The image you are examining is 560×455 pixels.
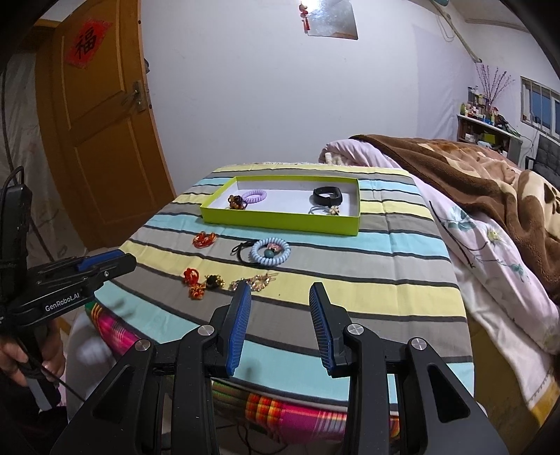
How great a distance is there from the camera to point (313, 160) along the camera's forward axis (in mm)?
1506

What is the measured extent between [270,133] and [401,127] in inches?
43.95

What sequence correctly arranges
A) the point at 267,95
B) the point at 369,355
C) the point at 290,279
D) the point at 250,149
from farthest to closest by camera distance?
the point at 250,149 > the point at 267,95 > the point at 290,279 > the point at 369,355

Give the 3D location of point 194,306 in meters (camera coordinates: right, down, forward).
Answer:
(-0.101, 0.086, 0.237)

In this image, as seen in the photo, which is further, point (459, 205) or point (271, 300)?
point (459, 205)

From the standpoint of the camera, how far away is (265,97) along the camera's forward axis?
1196 millimetres

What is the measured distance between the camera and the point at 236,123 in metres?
1.27

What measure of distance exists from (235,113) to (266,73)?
341 mm

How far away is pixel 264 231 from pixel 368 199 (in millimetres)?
217

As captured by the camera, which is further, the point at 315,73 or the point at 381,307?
the point at 315,73

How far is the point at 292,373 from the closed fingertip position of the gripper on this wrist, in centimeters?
9.3

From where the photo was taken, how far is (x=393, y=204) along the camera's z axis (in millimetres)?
363

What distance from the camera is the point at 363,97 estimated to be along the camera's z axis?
1268 mm

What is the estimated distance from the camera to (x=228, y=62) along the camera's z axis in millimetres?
1007

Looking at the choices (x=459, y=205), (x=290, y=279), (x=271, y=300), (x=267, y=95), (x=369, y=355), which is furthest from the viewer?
(x=267, y=95)

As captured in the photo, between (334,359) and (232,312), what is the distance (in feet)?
0.16

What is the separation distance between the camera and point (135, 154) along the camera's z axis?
94.9 cm

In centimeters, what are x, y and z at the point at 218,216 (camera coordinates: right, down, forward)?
(-10.7, -3.2, 37.2)

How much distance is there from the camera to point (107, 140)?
862mm

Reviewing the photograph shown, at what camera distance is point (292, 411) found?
13.4 centimetres

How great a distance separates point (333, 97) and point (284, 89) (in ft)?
1.17

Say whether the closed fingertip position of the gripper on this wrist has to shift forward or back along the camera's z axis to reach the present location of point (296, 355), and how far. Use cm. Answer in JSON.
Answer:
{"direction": "forward", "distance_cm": 4.8}

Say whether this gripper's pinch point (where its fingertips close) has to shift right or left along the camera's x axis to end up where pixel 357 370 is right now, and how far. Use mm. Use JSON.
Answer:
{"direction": "right", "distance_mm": 25}

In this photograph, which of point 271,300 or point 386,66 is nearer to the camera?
point 271,300

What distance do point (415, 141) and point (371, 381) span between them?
102.0 cm

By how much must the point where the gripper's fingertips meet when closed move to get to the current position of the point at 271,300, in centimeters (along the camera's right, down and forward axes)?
(-0.9, 3.8, 10.8)

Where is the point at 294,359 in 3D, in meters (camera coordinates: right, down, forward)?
(0.015, 0.115, 0.174)
